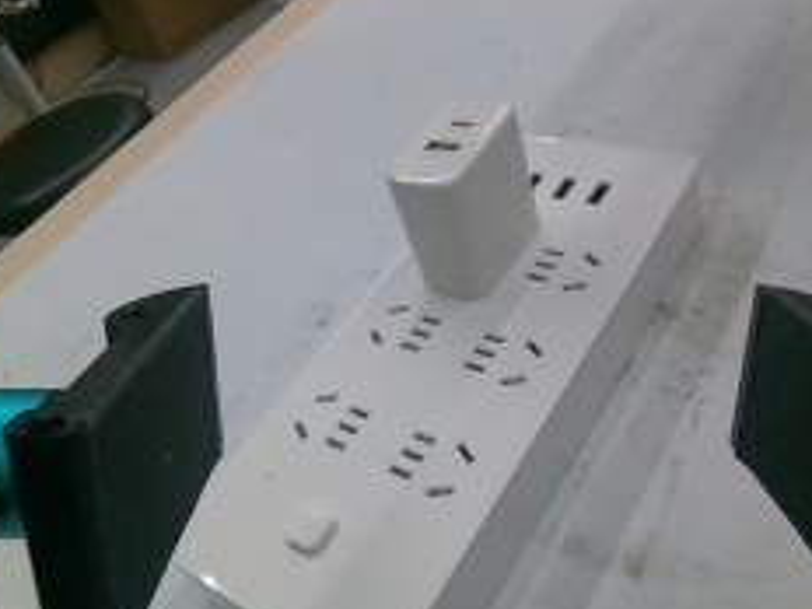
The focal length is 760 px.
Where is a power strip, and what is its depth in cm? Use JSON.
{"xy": [376, 498], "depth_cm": 21.5}
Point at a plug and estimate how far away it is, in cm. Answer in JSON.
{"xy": [456, 176], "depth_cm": 22.9}
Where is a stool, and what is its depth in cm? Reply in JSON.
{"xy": [57, 148], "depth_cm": 112.3}
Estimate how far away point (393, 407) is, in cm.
23.7
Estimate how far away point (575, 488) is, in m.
0.233
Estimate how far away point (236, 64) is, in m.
0.560
